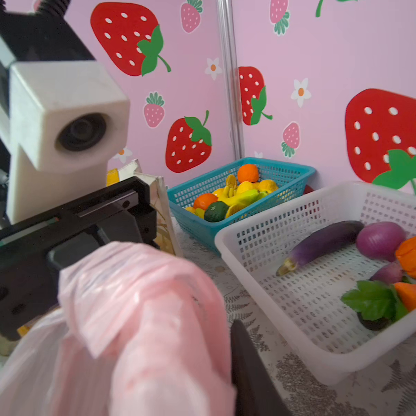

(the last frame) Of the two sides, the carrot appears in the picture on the right.
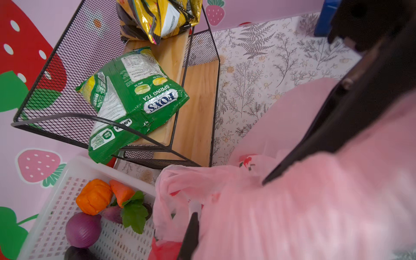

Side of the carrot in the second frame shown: left.
